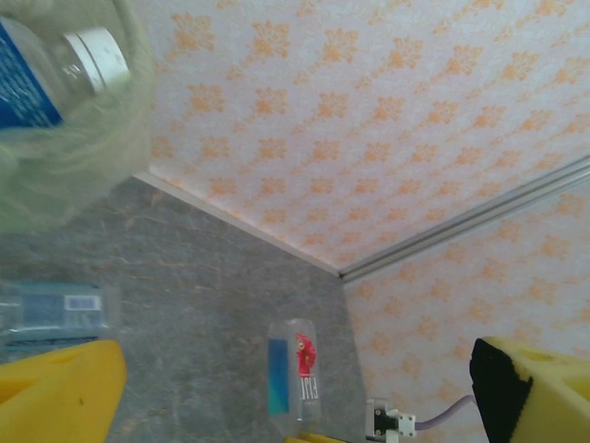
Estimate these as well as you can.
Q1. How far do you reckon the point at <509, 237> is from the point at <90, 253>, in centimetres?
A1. 81

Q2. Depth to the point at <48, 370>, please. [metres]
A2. 0.07

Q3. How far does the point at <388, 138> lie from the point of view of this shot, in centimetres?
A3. 63

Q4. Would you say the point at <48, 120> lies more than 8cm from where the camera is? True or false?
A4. True

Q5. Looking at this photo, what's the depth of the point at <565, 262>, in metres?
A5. 0.71

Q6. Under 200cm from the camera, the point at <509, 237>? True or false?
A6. True

